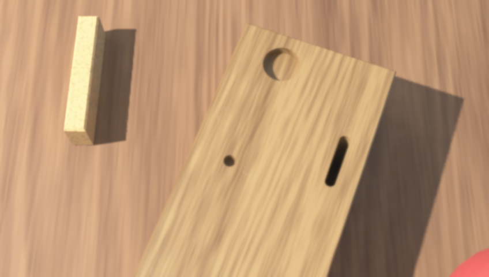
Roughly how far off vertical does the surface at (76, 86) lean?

approx. 90°

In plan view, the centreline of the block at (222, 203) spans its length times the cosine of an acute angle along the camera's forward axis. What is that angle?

approx. 22°

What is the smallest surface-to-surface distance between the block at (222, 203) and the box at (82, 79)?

approx. 0.05 metres

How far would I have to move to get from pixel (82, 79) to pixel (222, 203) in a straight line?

approx. 0.09 metres

